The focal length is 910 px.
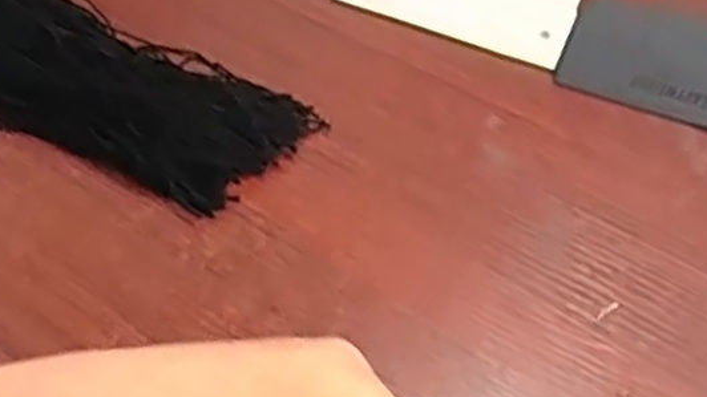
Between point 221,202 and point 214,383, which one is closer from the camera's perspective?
point 214,383

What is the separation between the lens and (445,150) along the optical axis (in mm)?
431

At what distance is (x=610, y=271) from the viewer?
1.272ft

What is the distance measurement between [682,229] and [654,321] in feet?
0.178

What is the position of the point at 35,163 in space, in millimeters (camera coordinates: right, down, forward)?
(-145, -16, 403)

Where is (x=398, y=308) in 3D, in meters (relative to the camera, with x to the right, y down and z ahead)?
(0.017, 0.043, 0.363)

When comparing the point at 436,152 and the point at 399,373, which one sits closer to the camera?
the point at 399,373

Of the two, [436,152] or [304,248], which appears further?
[436,152]

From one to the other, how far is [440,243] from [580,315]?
0.062 metres

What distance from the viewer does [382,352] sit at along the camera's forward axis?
34.7 cm

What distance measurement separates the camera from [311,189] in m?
0.407

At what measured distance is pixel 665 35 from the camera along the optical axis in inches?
18.99

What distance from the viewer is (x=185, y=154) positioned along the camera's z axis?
40.2 centimetres

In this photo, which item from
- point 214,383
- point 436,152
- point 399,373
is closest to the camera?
point 214,383

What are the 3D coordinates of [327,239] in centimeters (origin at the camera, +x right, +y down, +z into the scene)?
(-1.1, 1.7, 38.7)

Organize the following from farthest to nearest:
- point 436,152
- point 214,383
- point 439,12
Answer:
point 439,12 > point 436,152 > point 214,383

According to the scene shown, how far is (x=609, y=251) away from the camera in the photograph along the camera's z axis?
1.295 feet

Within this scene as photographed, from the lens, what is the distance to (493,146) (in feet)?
1.429

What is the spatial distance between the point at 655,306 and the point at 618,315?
0.017m

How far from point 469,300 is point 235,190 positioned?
0.364 ft

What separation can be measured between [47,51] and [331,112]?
0.142 meters

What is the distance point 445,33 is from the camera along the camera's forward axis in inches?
19.62

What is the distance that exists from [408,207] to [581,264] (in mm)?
75
